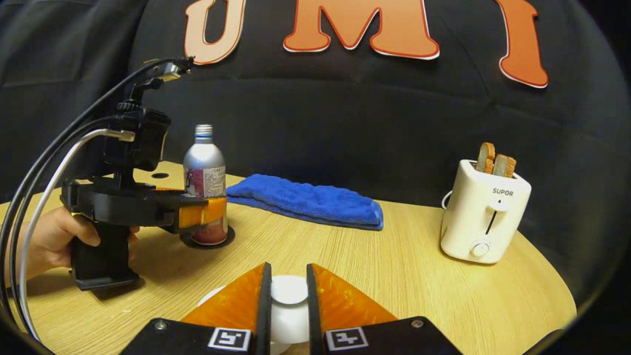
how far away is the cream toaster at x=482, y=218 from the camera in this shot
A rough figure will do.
about 28cm
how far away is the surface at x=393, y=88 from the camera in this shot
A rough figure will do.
about 47cm
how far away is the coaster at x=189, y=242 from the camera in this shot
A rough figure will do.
about 33cm
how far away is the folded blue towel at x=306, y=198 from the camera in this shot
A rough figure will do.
about 52cm
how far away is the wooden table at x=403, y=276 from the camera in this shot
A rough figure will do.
about 30cm
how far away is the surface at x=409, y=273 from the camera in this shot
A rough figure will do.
about 31cm
